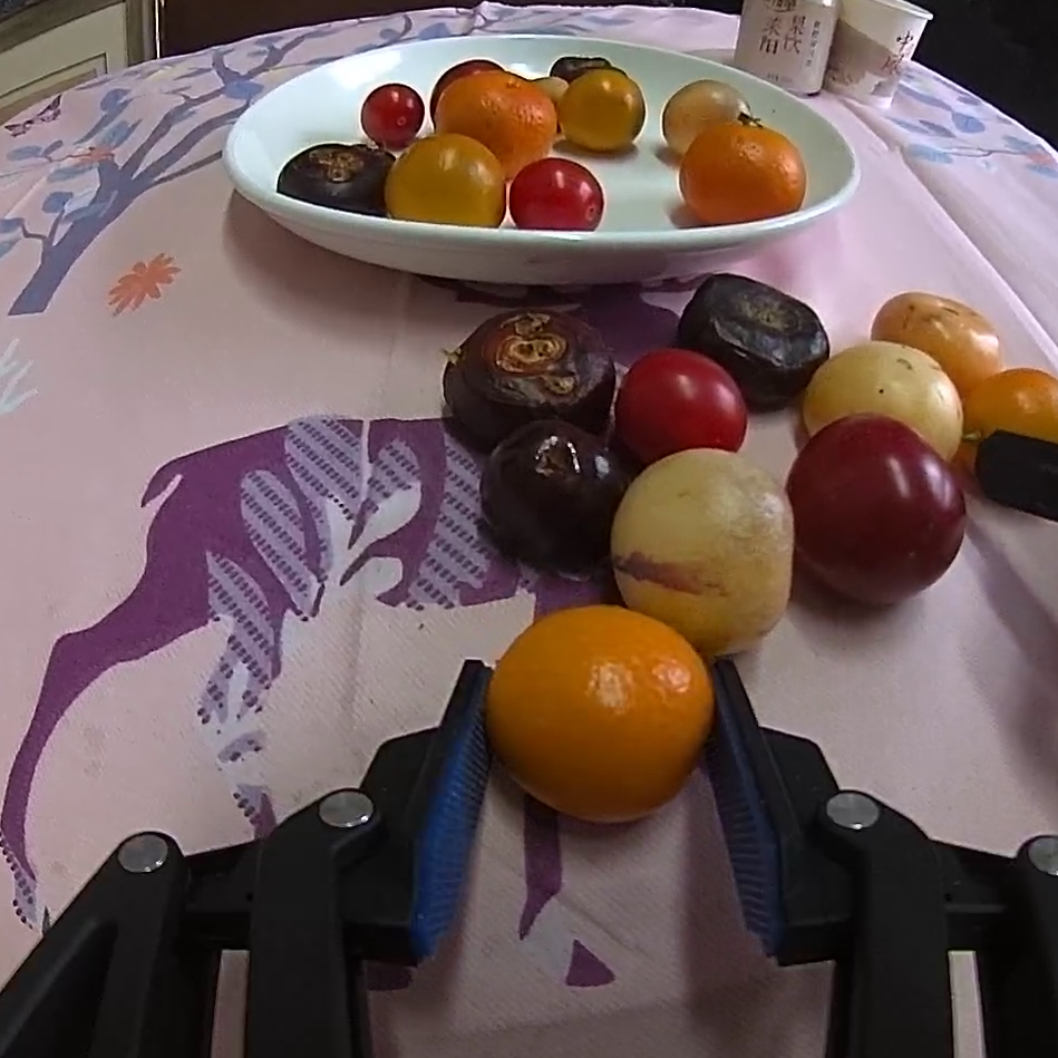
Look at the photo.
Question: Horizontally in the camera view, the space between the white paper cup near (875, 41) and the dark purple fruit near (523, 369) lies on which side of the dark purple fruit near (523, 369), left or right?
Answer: right

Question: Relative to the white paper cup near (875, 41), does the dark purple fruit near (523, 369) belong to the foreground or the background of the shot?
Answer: the foreground

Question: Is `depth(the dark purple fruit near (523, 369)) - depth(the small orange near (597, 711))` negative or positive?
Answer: positive

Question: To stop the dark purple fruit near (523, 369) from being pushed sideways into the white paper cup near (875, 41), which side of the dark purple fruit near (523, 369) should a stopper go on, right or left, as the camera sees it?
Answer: right

